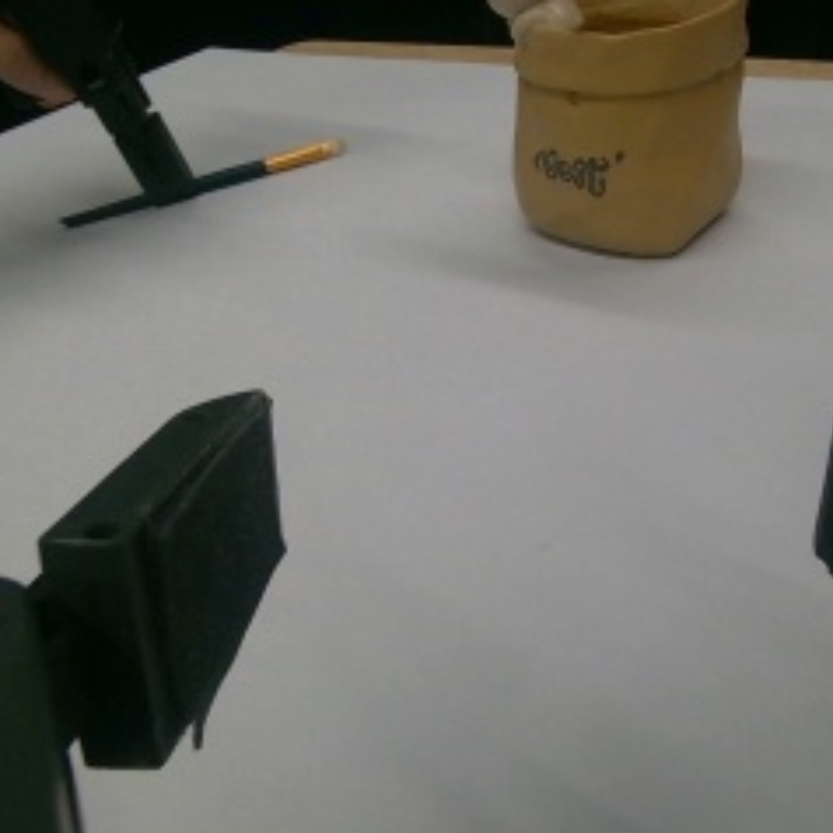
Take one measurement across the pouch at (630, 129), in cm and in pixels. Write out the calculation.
Actual span ≈ 7.6 cm
Edges: (516, 129), (736, 129)
Span in pixels = 736 - 516 = 220 px
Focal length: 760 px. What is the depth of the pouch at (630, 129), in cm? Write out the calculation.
Distance = focal length · actual span / span in pixels = 760 · 7.6 / 220 = 26.3 cm
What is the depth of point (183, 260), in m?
0.334
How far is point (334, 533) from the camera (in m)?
0.195
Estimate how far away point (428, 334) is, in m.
0.259
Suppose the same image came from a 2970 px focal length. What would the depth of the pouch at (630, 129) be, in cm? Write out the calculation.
Distance = focal length · actual span / span in pixels = 2970 · 7.6 / 220 = 102.6 cm
